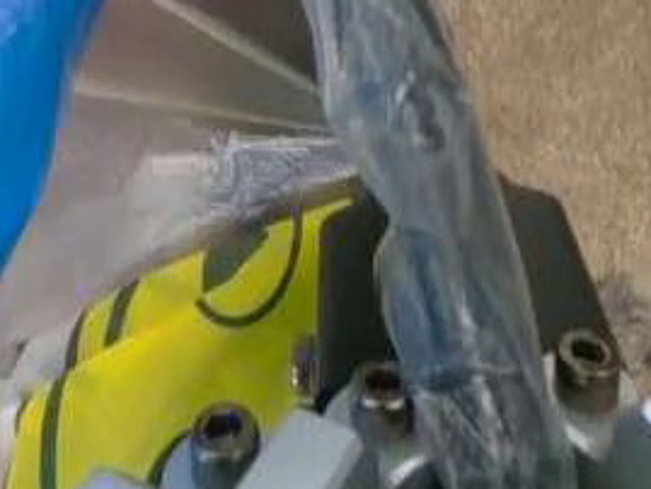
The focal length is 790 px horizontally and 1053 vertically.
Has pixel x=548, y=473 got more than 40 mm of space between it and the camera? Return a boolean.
true
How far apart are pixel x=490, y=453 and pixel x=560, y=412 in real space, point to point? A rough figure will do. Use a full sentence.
The vector from pixel x=490, y=453 to pixel x=560, y=412 has a length of 11 mm.
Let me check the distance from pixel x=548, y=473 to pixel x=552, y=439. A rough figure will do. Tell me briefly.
Between pixel x=548, y=473 and pixel x=552, y=439, the distance is 3 mm.
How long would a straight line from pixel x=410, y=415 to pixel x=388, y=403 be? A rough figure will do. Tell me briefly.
The distance separating pixel x=410, y=415 and pixel x=388, y=403 is roughly 3 mm.
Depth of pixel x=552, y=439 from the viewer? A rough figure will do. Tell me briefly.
Measured from the camera, pixel x=552, y=439 is 90 mm away.
